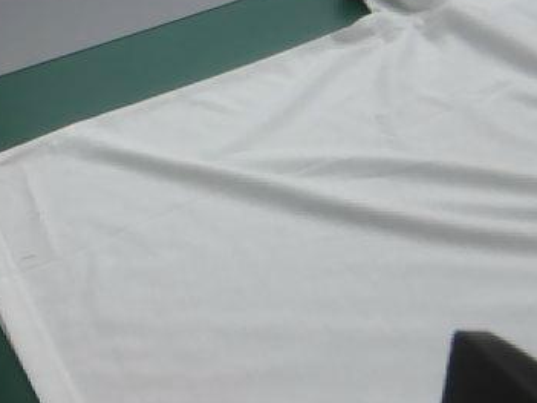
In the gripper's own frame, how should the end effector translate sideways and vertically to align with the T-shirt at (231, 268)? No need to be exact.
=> Right by 2 inches / down by 6 inches.
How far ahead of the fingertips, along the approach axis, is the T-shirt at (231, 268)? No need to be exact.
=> 13 inches.
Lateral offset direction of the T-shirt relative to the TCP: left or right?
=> Right.
